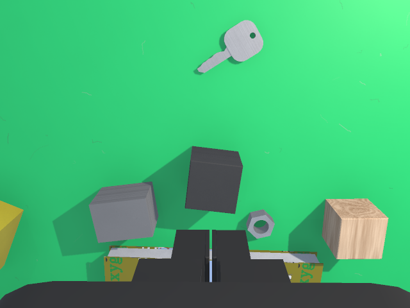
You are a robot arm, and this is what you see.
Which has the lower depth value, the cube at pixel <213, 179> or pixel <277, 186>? The cube at pixel <213, 179>.
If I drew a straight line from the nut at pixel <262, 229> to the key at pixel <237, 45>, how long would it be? 146 millimetres.
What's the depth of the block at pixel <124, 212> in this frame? 242 millimetres.
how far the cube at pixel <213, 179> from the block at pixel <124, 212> 69 millimetres.
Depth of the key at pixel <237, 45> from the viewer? 236 millimetres.
